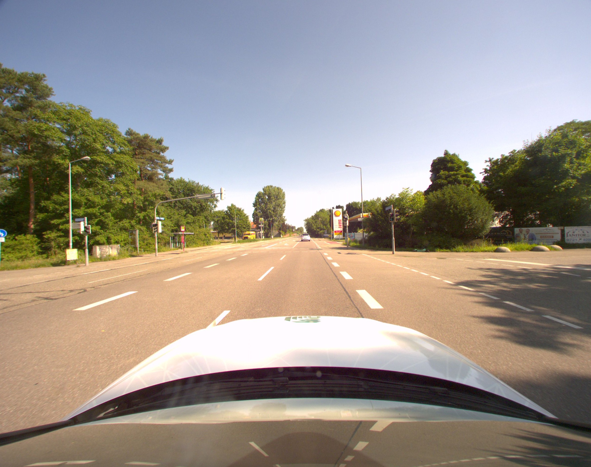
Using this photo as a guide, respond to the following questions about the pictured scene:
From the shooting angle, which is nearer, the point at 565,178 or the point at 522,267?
the point at 522,267

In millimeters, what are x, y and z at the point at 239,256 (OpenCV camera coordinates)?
(-4377, 1705, 16002)

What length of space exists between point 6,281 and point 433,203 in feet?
85.7

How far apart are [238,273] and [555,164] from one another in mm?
24045

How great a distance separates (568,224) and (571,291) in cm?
1947

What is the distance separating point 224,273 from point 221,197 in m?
14.8

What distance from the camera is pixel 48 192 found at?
24776 millimetres

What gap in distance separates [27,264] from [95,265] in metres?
5.14

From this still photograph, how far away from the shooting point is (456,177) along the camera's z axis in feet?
71.1

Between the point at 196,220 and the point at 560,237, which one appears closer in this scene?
the point at 560,237

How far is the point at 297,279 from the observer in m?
7.38

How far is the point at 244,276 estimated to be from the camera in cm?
825

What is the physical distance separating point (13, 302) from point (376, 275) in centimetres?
1036

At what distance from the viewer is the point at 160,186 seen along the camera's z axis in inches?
1234

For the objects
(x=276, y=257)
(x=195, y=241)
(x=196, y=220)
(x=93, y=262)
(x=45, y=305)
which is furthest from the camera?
(x=196, y=220)

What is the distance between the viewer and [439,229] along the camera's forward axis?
1808 cm

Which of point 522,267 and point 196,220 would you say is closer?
point 522,267

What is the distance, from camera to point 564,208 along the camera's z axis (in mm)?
17787

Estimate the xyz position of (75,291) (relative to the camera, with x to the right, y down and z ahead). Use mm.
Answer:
(-6731, 1767, 6646)

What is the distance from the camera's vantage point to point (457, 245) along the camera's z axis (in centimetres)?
1653

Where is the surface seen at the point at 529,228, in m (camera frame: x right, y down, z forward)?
(18.54, -0.29, 17.87)

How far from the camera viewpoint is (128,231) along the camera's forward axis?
3076 cm

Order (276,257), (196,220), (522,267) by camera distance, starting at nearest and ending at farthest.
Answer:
(522,267), (276,257), (196,220)
